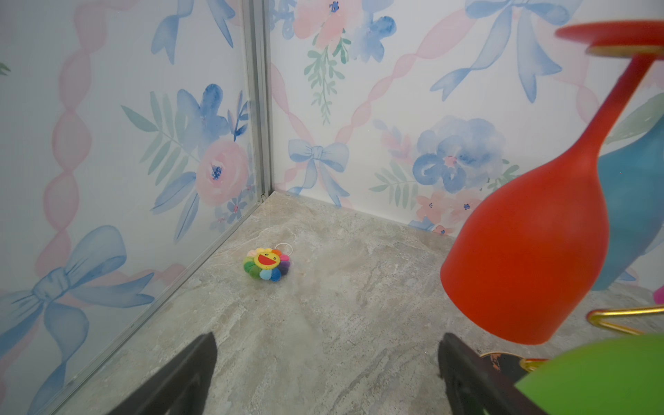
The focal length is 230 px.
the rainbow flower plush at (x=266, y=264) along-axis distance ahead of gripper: 23cm
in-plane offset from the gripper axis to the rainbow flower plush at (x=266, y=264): 9cm left; 14cm down
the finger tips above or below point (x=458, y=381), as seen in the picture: above
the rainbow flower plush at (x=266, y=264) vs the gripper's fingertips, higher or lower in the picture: higher
